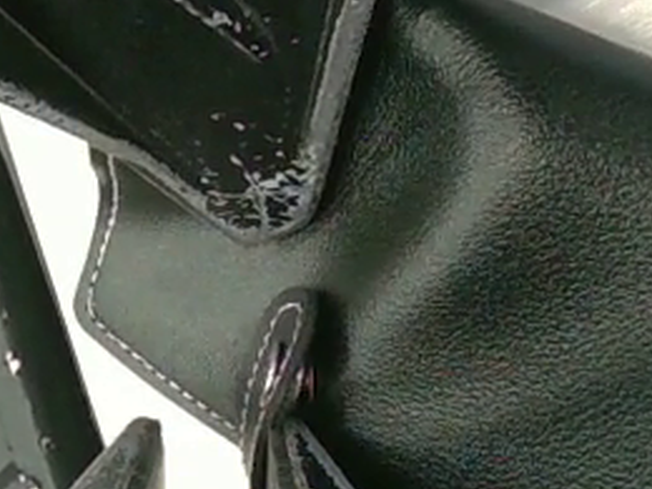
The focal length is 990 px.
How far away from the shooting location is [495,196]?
0.417 ft

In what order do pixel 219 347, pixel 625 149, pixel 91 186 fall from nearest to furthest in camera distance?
pixel 625 149
pixel 219 347
pixel 91 186

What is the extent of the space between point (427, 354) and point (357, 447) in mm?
17

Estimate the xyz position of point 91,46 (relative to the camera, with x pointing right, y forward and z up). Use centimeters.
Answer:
(-2.7, 11.2, 2.3)

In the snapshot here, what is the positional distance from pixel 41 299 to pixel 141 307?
38mm

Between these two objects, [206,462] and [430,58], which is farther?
[206,462]

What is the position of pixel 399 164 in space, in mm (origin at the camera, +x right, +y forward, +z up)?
(10, 136, 11)

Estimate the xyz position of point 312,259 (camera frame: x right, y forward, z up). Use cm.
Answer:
(-0.2, 14.3, -0.2)

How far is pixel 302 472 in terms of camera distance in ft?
0.38

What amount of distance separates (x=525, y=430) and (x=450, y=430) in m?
0.01

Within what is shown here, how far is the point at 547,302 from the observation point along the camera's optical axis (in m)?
0.12

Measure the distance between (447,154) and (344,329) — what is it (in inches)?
1.12

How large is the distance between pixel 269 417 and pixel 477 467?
0.03 m

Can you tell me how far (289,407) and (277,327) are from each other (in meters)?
0.01

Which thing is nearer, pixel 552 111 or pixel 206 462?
pixel 552 111

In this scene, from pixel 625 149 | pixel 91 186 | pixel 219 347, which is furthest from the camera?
pixel 91 186

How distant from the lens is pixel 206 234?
0.15 meters

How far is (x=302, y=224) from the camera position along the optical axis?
0.14m

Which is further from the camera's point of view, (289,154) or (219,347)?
(219,347)

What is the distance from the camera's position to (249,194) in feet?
0.45

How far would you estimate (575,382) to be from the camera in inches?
4.82

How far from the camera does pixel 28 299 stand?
0.19 m

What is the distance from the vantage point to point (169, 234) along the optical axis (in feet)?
0.52
